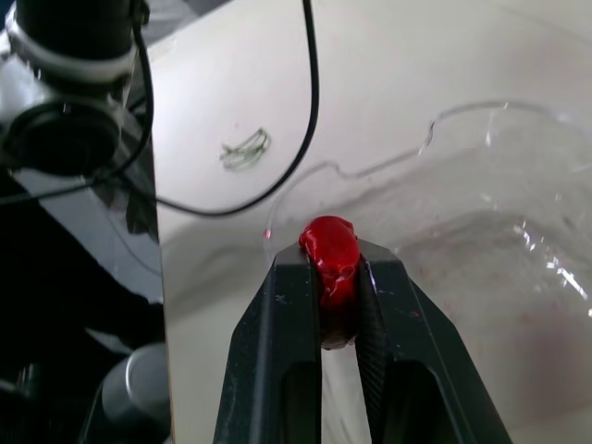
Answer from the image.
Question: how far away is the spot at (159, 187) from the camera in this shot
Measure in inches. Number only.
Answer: 15.1

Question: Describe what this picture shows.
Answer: A black gripper holds a small, shiny red object over a white table, with a clear plastic container to the right and part of a robot arm at the left.

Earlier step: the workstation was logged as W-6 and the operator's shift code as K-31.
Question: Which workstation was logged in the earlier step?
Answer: The workstation was logged as W-6.

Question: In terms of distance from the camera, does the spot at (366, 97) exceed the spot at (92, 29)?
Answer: yes

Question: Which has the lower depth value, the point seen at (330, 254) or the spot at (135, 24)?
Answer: point seen at (330, 254)

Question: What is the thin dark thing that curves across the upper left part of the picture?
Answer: A black cable

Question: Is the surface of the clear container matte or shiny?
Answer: Shiny

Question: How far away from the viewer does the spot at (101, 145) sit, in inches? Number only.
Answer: 9.4

